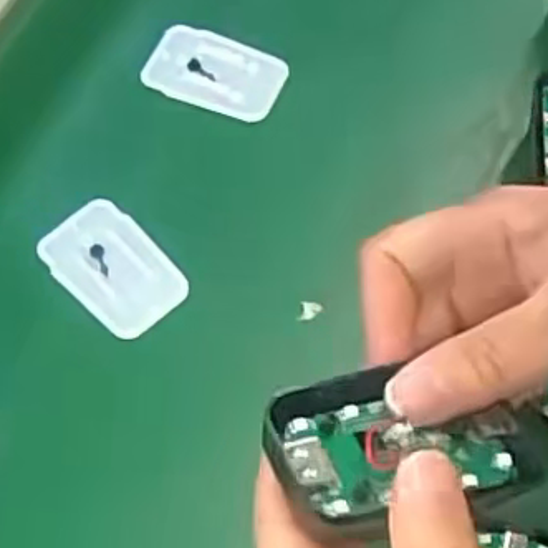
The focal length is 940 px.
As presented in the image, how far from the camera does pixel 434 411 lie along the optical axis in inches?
9.99

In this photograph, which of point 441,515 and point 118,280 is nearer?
point 441,515

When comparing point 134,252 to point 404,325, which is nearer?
point 404,325

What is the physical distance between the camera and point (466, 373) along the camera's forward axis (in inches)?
9.98

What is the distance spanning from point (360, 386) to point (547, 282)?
58 mm

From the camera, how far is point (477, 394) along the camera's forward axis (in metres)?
0.253

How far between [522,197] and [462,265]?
25 mm

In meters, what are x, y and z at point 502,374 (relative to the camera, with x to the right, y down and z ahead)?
(0.060, 0.027, 0.252)

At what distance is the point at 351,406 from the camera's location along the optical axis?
0.255 m

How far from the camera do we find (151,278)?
42.9 cm

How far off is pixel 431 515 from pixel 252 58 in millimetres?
318

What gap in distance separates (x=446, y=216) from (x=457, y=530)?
0.095 meters

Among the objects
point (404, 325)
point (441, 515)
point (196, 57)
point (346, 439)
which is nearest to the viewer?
point (441, 515)

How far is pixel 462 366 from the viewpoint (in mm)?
254

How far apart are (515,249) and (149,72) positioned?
267mm

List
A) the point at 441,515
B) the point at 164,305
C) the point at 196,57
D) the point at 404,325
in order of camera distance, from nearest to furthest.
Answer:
1. the point at 441,515
2. the point at 404,325
3. the point at 164,305
4. the point at 196,57

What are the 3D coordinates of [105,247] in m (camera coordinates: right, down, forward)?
(-0.079, -0.012, 0.435)

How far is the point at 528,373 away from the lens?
251 millimetres

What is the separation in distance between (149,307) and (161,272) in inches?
0.71

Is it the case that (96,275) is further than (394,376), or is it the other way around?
(96,275)

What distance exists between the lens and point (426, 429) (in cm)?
25.6

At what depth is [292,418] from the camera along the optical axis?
24.9cm

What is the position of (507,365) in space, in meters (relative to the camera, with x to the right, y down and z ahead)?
(0.061, 0.024, 0.252)
